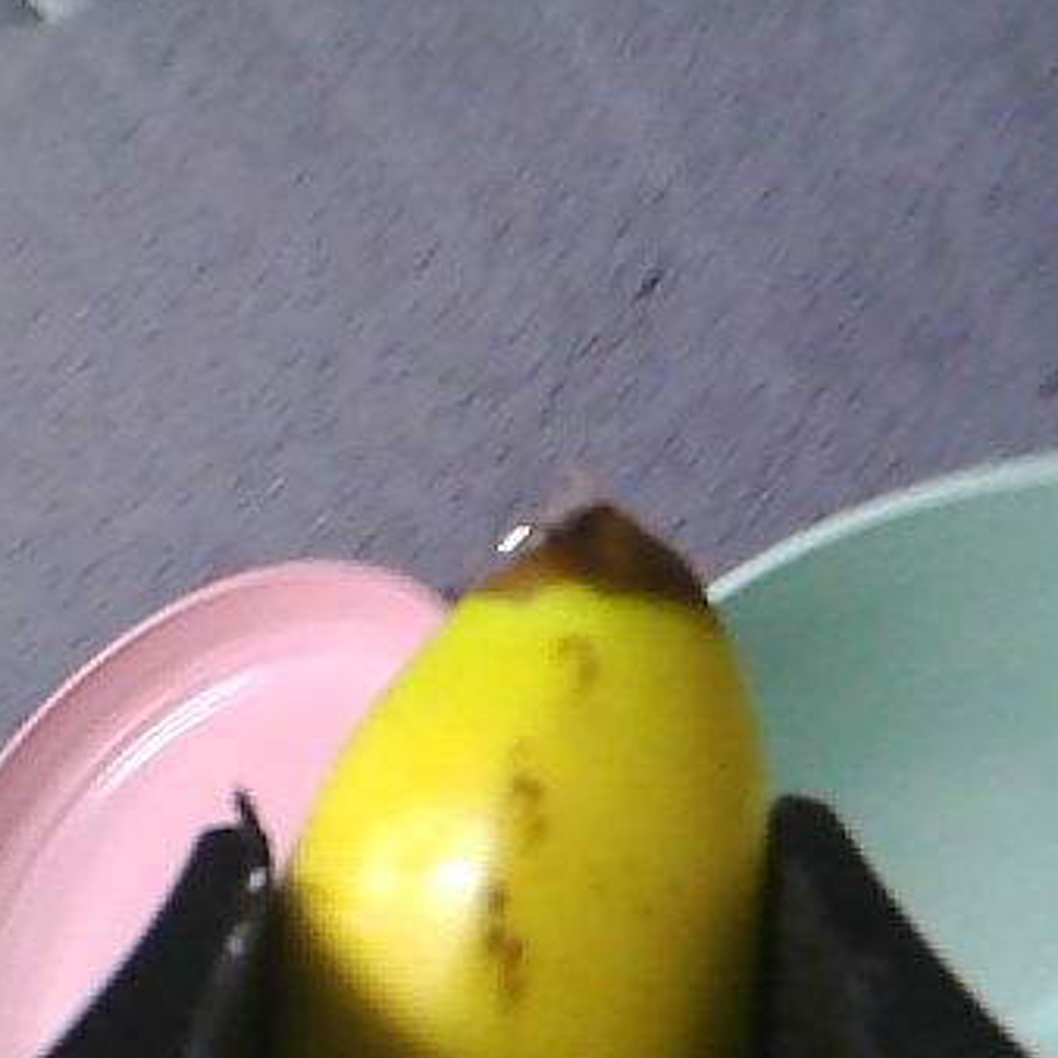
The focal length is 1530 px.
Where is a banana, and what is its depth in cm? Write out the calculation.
Pixel: (518, 912)
Opposite edges: (287, 888), (756, 918)
Size in pixels = √((756 − 287)² + (918 − 888)²) = 470 px
Real size ≈ 3.0 cm
Distance from the camera = focal length × real size / size in pixels = 1530 × 3.0 / 470 = 9.8 cm
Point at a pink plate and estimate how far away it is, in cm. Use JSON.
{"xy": [233, 693], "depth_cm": 43.1}
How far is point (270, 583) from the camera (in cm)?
42.8
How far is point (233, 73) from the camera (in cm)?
66.1
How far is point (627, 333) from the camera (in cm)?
44.4
